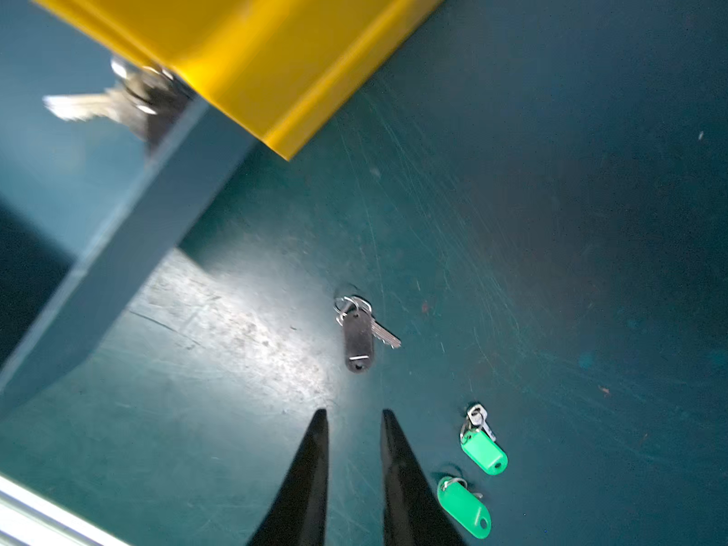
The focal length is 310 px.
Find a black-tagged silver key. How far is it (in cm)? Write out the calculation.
Location: (358, 319)
Edge pixels: (356, 306), (361, 372)
Size in pixels = sqrt((361 - 356)**2 + (372 - 306)**2) = 66 px
Real size ~ 4.9 cm
Depth = focal length * real size / size in pixels = 310 * 4.9 / 66 = 23.0 cm
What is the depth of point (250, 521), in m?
0.25
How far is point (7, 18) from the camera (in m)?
0.18
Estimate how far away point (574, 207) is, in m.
0.23
